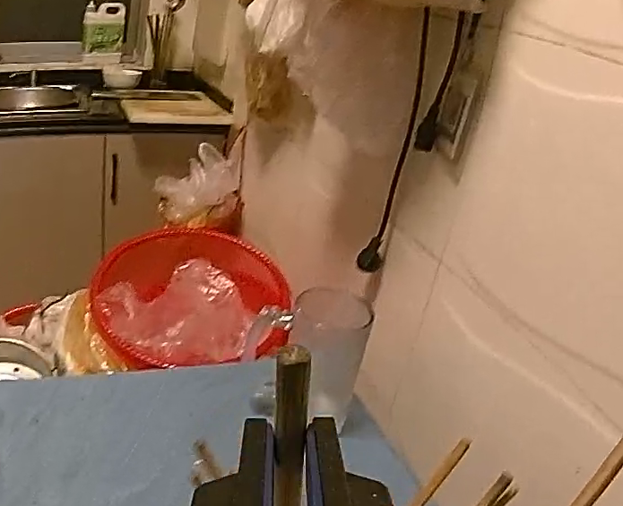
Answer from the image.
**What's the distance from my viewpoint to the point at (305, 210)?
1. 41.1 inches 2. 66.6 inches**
1.

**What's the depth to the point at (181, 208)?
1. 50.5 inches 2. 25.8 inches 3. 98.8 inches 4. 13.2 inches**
1.

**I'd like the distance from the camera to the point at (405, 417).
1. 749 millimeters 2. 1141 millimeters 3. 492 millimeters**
1.

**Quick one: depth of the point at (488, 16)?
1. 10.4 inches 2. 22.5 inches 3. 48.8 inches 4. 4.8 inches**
2.

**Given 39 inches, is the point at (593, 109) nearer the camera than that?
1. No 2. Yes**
2.

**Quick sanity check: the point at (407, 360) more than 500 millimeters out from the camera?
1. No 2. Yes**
2.

